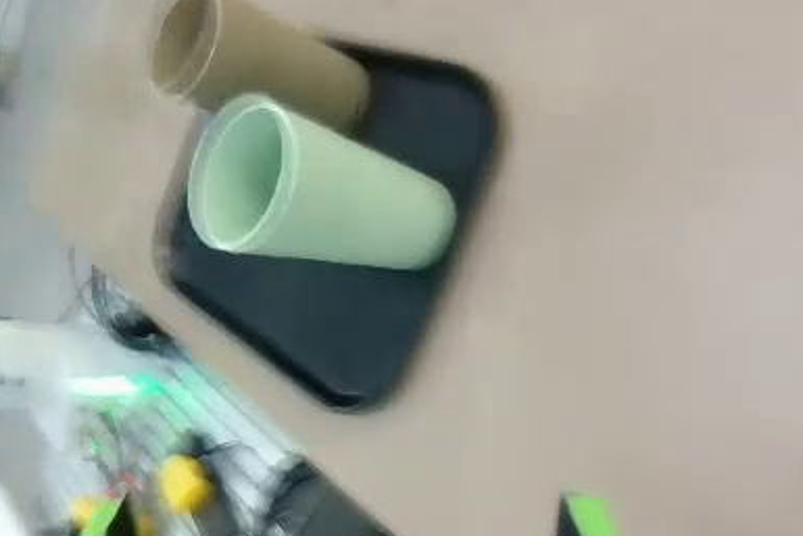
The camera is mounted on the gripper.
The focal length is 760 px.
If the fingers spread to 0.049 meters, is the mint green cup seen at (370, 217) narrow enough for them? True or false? False
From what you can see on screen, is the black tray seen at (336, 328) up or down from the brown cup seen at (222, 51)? Down
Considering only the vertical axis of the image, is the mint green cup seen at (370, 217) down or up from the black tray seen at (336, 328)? Up
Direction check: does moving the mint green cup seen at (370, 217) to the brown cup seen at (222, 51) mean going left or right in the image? Left
